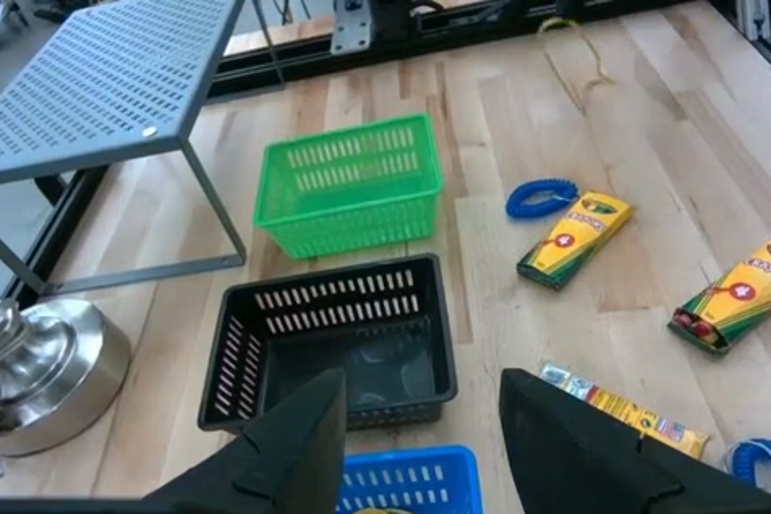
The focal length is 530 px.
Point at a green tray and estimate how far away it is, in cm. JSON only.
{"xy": [350, 180], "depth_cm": 50.0}
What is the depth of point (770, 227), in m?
0.381
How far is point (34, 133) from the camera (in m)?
0.417
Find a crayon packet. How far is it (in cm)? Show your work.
Location: (715, 318)
Opposite edges: (729, 270), (767, 317)
Span in pixels = sqrt((767 - 729)**2 + (317 - 270)**2) = 60 px
Physical span ~ 3.6 cm
Depth = focal length * physical span / span in pixels = 530 * 3.6 / 60 = 31.8 cm
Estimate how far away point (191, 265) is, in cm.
48.3
